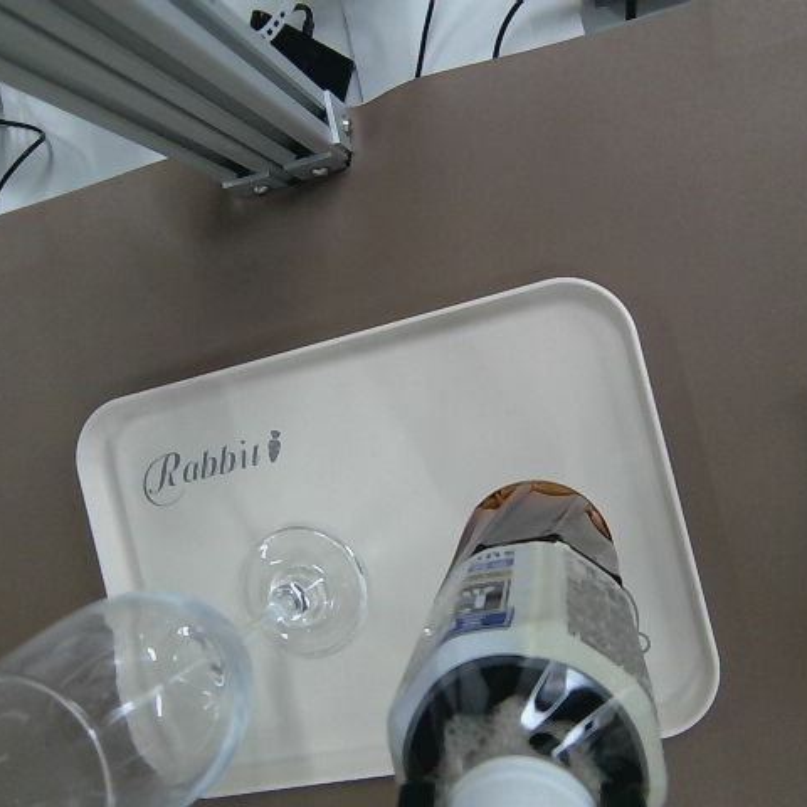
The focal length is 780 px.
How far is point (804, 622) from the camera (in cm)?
35.7
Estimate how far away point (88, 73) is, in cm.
25.4
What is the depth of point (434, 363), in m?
0.391
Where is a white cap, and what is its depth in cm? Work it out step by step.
Pixel: (506, 780)
Edges: (458, 781), (577, 781)
Size in the image = 577 - 458 = 119 px
True size ≈ 1.7 cm
Depth = focal length * true size / size in the image = 780 * 1.7 / 119 = 11.1 cm
